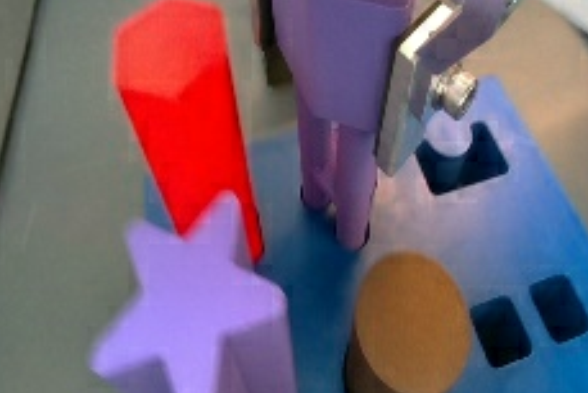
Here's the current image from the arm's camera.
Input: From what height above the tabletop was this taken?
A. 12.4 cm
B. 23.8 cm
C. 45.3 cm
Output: B
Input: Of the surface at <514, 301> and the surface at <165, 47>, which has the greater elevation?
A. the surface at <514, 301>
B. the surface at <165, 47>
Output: B
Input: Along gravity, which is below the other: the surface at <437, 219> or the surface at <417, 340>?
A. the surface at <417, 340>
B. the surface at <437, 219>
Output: B
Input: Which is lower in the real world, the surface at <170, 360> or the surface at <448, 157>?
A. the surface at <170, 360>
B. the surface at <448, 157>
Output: B
